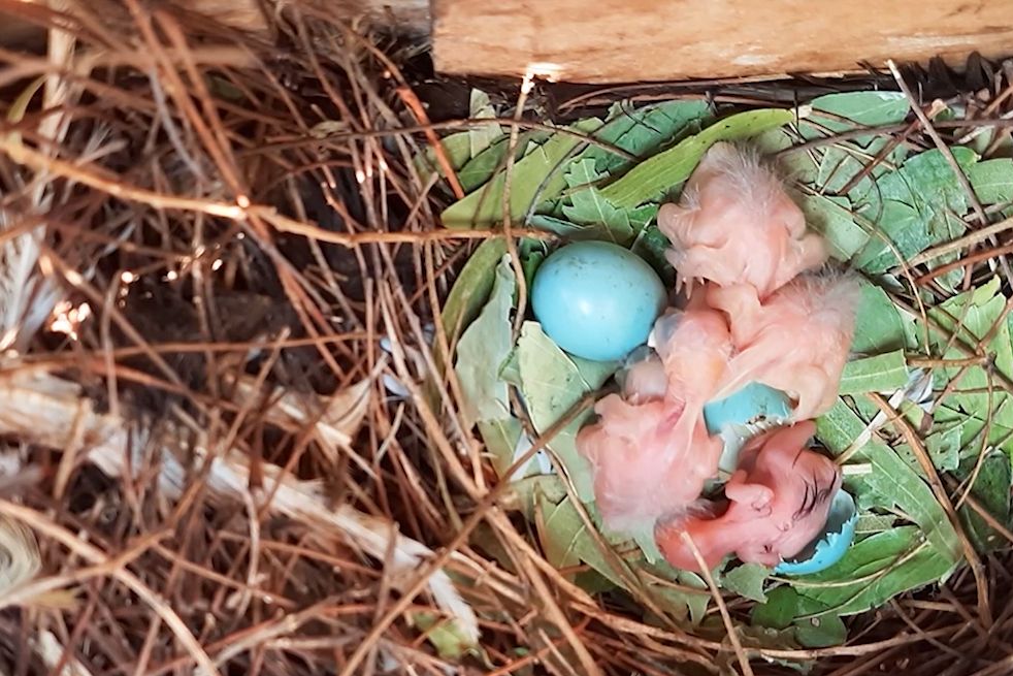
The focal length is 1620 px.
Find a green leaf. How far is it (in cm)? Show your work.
Location: (688, 156)
Edges: (608, 198), (786, 108)
Span in the image = √((786 − 608)² + (198 − 108)²) = 199 px
Actual span ≈ 4.2 cm
Distance = focal length × actual span / span in the image = 1620 × 4.2 / 199 = 34.2 cm
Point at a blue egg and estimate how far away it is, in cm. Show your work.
Location: (596, 299)
Edges: (532, 287), (661, 312)
Span in the image = √((661 − 532)² + (312 − 287)²) = 131 px
Actual span ≈ 2.6 cm
Distance = focal length × actual span / span in the image = 1620 × 2.6 / 131 = 32.2 cm
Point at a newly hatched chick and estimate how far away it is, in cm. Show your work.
Location: (760, 507)
Edges: (673, 564), (829, 459)
Span in the image = √((829 − 673)² + (564 − 459)²) = 188 px
Actual span ≈ 3.9 cm
Distance = focal length × actual span / span in the image = 1620 × 3.9 / 188 = 33.6 cm
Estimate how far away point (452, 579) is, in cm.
32.3
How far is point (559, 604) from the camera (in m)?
0.335
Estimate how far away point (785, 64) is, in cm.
33.6
